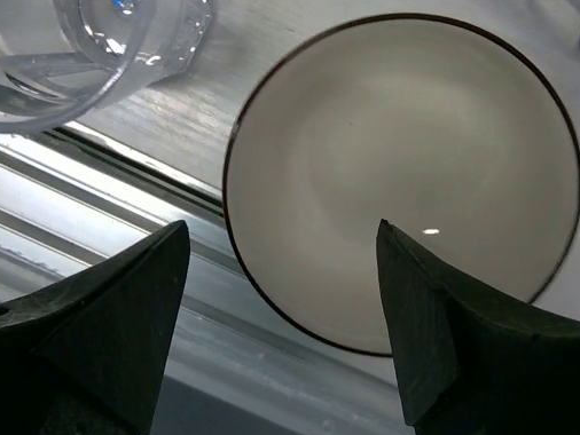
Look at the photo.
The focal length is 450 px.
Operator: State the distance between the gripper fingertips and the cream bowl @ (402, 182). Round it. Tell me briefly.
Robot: Distance from the fingertips to the cream bowl @ (402, 182): 3 inches.
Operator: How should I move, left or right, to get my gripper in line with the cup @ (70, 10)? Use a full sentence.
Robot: With the gripper as reference, the cup @ (70, 10) sits to the left.
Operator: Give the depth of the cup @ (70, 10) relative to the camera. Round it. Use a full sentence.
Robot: The estimated depth of the cup @ (70, 10) from the camera is 8 inches.
